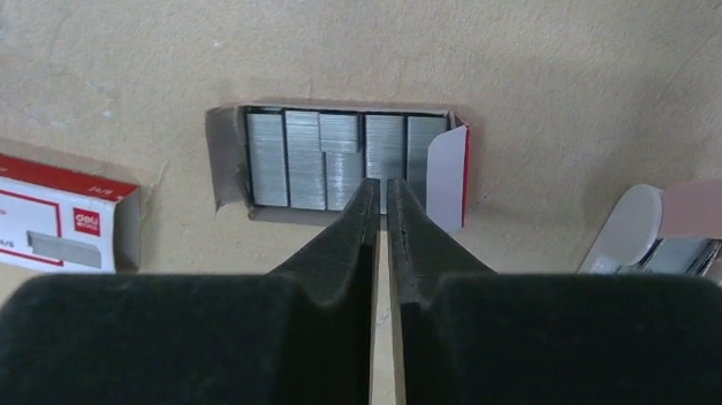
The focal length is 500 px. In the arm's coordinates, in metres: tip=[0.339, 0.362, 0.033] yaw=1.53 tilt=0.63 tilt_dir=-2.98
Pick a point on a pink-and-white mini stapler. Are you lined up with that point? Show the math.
Pink-and-white mini stapler: at (685, 229)
Spot straight below the gripper: (392, 164)
Gap right in the image: about 0.082 m
Gap up in the image: about -0.004 m
Image right, in the arm's axes = (cos(yaw), sin(yaw)) = (cos(1.53), sin(1.53)) = (0.041, 0.999)
Image up, in the arm's axes = (-sin(yaw), cos(yaw)) = (-0.999, 0.041)
Move = gap right * image right + gap up * image up = 0.082 * (0.041, 0.999) + (-0.004) * (-0.999, 0.041) = (0.007, 0.082) m
Goal = tip + move = (0.339, 0.362) + (0.007, 0.082) = (0.346, 0.444) m
Length of the move = sqrt(0.007^2 + 0.082^2) = 0.082 m
Lined up (within 0.02 m)? 0.082 >= 0.02, so no
